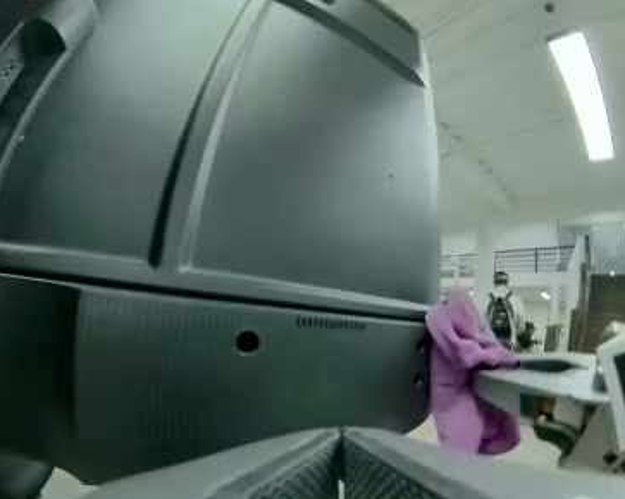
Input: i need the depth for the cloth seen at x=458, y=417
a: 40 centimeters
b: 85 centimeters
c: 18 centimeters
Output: c: 18 centimeters
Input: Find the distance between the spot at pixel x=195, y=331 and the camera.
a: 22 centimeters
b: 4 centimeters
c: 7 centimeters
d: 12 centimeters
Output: d: 12 centimeters
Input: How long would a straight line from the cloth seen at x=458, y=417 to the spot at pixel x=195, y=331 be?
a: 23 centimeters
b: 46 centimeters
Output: a: 23 centimeters
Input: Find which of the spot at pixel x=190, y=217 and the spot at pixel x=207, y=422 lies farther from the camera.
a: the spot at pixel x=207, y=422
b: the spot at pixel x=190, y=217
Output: b: the spot at pixel x=190, y=217
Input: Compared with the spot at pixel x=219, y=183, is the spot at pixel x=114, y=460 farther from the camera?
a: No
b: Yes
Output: a: No
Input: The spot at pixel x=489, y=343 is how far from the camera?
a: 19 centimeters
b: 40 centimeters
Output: a: 19 centimeters
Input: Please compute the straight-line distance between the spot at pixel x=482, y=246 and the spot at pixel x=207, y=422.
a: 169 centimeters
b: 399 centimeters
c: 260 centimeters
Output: b: 399 centimeters
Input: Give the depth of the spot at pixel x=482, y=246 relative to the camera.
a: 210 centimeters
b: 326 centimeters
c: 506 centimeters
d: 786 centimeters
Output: b: 326 centimeters
